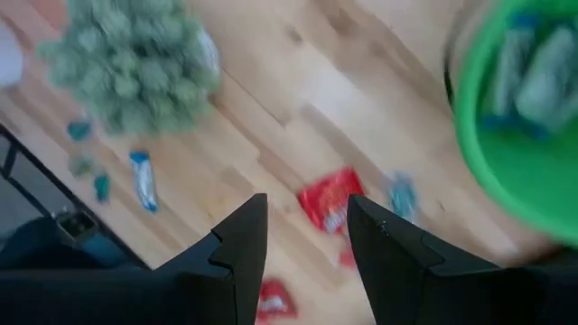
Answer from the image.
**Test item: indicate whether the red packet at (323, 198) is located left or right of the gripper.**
The answer is right.

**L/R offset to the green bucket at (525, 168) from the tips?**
Best guess: 15.7 centimeters to the right.

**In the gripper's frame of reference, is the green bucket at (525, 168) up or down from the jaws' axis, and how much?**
Go 2.2 centimeters down.

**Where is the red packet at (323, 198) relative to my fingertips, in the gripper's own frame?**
Go 3.1 centimeters to the right, 10.6 centimeters down and 21.2 centimeters forward.

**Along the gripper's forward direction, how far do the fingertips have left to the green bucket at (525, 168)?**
About 9.5 centimeters.

